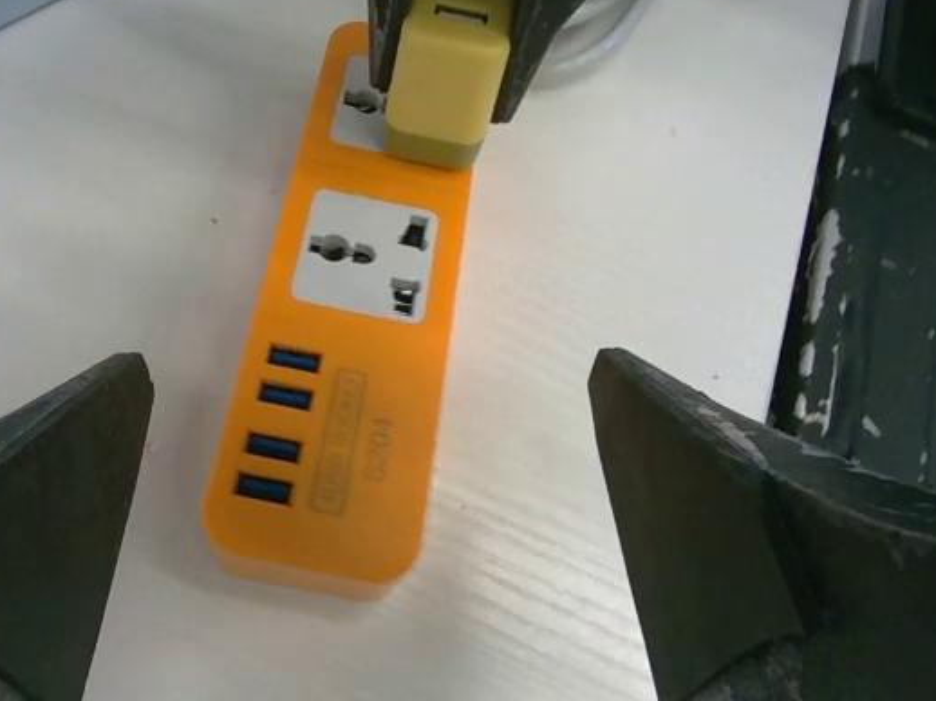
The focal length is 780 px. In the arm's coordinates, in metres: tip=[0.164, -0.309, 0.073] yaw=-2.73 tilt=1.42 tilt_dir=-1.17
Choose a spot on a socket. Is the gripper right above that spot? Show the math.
Socket: pixel (322, 465)
Going straight down, the gripper lands at: (358, 424)
Gap right in the image: about -0.008 m
Gap up in the image: about -0.010 m
Image right, in the arm's axes = (cos(yaw), sin(yaw)) = (cos(-2.73), sin(-2.73)) = (-0.916, -0.400)
Image up, in the arm's axes = (-sin(yaw), cos(yaw)) = (0.400, -0.916)
Move = gap right * image right + gap up * image up = -0.008 * (-0.916, -0.400) + (-0.010) * (0.400, -0.916) = (0.003, 0.012) m
Goal = tip + move = (0.164, -0.309) + (0.003, 0.012) = (0.167, -0.297) m
Distance to move = sqrt(0.003^2 + 0.012^2) = 0.012 m
Lined up (within 0.02 m)? 0.012 < 0.02, so yes
